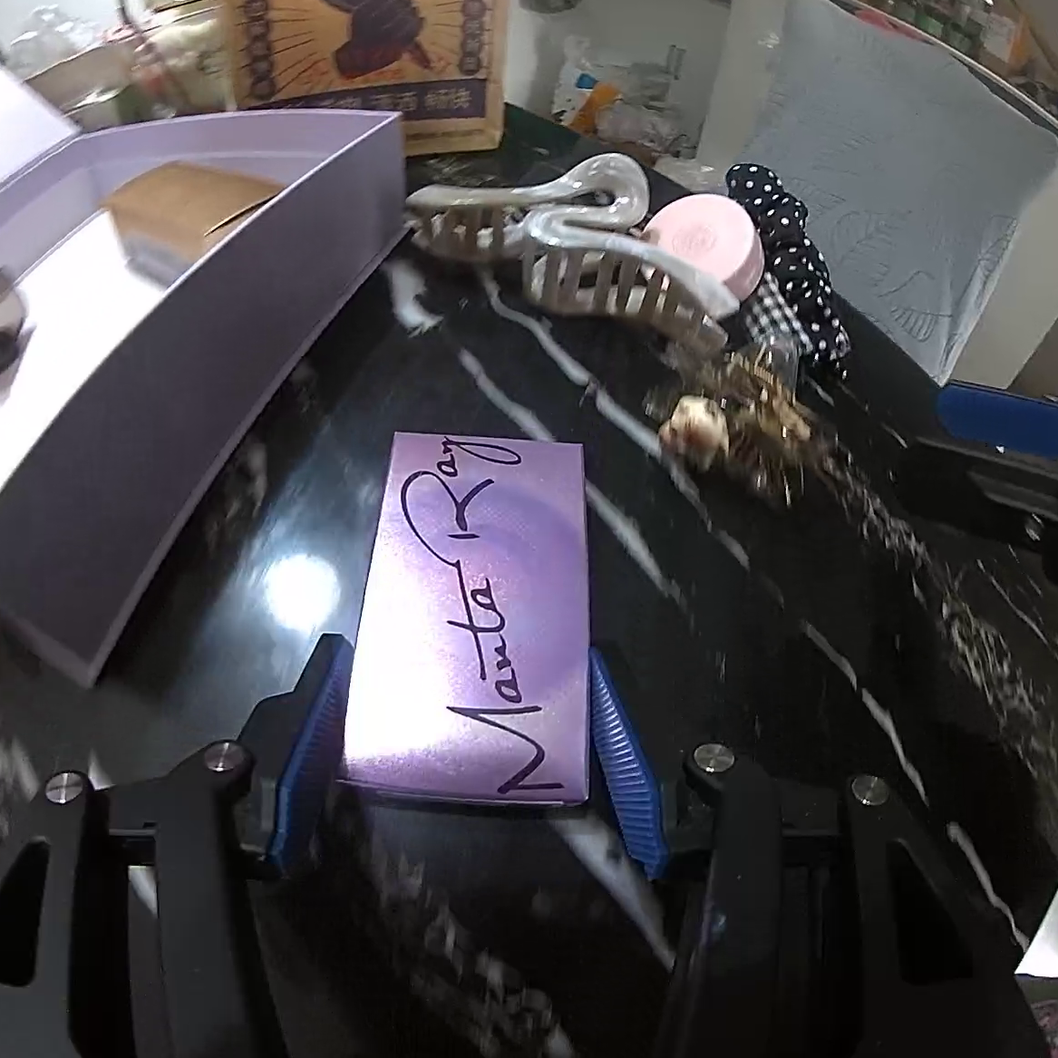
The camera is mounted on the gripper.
Does the purple palette box at pixel <467, 687> have a width smaller than 100 mm? Return a boolean. True
left or right: which way does the lilac gift box at pixel <80, 479> go to reach the purple palette box at pixel <467, 687>? right
To place the lilac gift box at pixel <80, 479> at the purple palette box at pixel <467, 687>, would a person move it down or up in the picture? down
